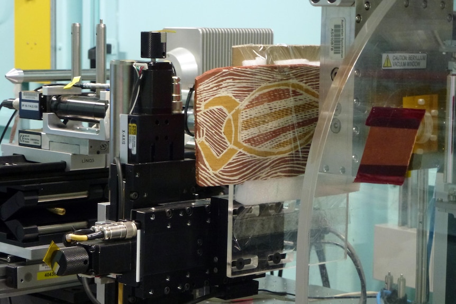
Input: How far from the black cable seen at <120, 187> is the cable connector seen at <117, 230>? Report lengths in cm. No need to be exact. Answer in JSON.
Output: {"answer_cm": 6}
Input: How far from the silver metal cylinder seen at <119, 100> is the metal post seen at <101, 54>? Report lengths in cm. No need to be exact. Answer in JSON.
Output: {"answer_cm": 37}
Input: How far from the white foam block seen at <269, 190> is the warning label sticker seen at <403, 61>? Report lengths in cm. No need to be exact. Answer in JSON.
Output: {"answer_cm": 27}
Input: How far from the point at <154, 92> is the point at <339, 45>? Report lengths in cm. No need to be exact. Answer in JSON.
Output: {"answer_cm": 26}
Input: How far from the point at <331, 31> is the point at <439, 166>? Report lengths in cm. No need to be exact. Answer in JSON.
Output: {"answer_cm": 22}
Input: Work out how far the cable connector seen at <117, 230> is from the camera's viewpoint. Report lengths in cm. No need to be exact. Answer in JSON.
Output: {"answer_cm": 139}
